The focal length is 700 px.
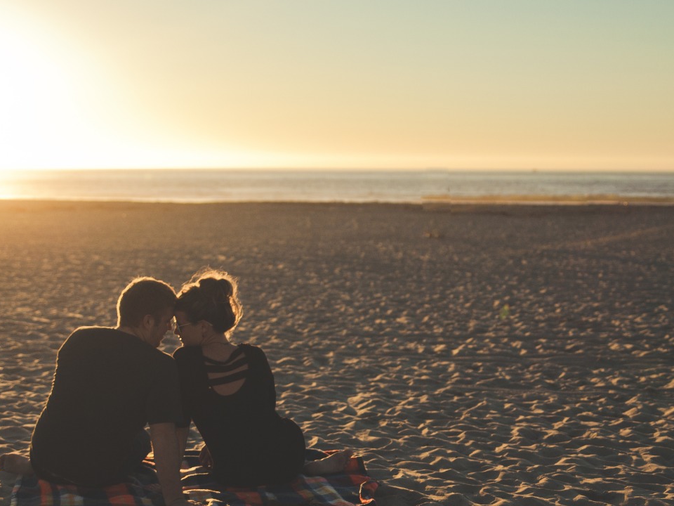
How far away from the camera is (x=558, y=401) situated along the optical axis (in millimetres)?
7311

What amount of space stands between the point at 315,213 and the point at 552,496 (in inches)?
1284

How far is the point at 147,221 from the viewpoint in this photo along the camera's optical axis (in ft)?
105

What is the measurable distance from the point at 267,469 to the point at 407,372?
412 centimetres

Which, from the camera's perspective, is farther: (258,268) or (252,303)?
(258,268)

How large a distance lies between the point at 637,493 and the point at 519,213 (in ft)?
103

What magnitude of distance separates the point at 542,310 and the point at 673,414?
538cm

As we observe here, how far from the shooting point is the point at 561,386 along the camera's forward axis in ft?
25.8

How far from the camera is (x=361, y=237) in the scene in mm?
25120

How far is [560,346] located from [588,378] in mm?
1548

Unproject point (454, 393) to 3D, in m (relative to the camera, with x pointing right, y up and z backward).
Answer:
(1.25, -1.50, -7.54)

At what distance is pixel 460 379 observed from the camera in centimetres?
807

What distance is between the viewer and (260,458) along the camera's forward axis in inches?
176

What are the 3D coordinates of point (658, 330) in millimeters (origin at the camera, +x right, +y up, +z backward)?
(4778, -1153, -10620)

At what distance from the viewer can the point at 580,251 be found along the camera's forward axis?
2137 centimetres

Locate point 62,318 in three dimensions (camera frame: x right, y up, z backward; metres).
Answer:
(-4.43, -1.05, -11.12)

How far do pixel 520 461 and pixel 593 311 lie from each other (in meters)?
7.17

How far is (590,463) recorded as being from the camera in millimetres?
5606

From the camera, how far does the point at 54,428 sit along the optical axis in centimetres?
403

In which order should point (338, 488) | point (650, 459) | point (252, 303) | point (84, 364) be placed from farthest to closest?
point (252, 303) > point (650, 459) > point (338, 488) > point (84, 364)

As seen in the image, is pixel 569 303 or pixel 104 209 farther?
pixel 104 209

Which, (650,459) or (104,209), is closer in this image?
(650,459)

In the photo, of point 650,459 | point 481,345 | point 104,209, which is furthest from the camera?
point 104,209
